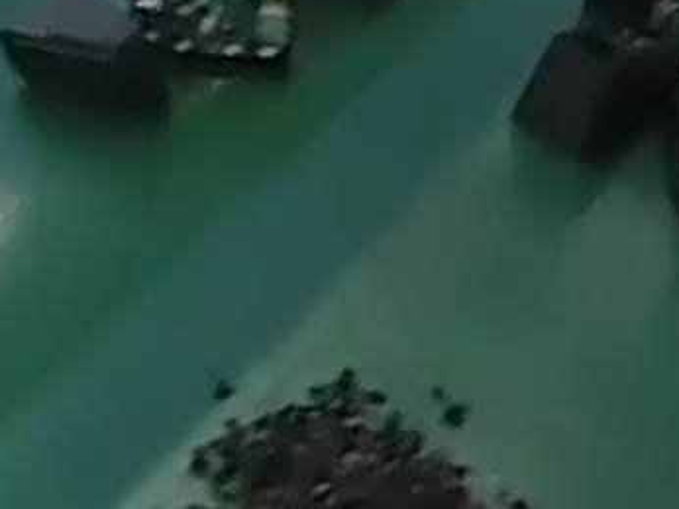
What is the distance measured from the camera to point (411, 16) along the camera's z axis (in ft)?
2.056

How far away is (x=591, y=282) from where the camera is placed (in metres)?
0.529

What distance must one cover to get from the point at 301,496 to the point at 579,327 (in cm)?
17.6

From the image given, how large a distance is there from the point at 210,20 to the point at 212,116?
0.042 m

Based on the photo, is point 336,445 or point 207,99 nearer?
point 336,445

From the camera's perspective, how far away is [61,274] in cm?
52.8

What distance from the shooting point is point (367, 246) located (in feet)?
1.853

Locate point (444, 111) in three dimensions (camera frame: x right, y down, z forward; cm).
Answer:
(4.5, -6.1, 59.8)

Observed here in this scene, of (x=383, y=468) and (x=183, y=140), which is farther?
(x=183, y=140)

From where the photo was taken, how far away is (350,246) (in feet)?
1.858

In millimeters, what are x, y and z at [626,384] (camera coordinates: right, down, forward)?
(115, 52, 547)

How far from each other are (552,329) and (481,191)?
62mm

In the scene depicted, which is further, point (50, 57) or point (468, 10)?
point (468, 10)

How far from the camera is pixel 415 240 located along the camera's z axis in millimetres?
559

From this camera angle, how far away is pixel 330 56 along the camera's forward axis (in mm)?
592

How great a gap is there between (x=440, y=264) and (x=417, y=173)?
4.0cm

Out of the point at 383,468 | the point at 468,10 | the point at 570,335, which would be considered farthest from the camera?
the point at 468,10

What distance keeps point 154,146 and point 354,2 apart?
114 millimetres

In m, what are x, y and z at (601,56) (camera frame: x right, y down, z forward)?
(0.100, -0.076, 0.532)

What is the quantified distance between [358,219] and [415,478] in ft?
0.586

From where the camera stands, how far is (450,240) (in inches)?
21.78

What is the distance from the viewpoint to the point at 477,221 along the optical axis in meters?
0.549

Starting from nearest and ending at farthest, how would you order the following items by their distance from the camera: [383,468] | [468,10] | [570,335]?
[383,468]
[570,335]
[468,10]
